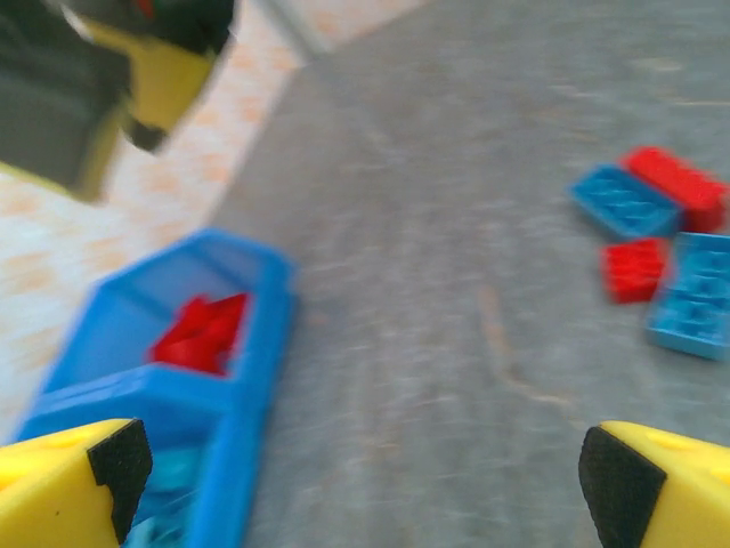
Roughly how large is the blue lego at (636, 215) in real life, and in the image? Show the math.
True size ~ 7.0 cm
Opposite edges: (580, 179), (671, 237)
Apparent size = sqrt((671 - 580)**2 + (237 - 179)**2) = 108 px
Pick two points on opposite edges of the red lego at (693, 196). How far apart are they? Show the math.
True size ~ 6.5 cm
Opposite edges: (647, 146), (721, 226)
Apparent size = sqrt((721 - 647)**2 + (226 - 146)**2) = 109 px
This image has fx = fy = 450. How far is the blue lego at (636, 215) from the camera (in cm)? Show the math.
Distance from the camera = focal length * true size / apparent size = 450 * 7.0 / 108 = 29.2 cm
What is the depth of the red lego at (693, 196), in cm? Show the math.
Distance from the camera = focal length * true size / apparent size = 450 * 6.5 / 109 = 26.8 cm
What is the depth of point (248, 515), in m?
0.351
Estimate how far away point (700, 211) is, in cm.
25.1
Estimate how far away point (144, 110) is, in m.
0.211
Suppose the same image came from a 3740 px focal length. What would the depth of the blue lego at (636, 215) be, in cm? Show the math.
Distance from the camera = focal length * true size / apparent size = 3740 * 7.0 / 108 = 242.4 cm
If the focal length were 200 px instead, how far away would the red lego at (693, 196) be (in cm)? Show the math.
Distance from the camera = focal length * true size / apparent size = 200 * 6.5 / 109 = 11.9 cm
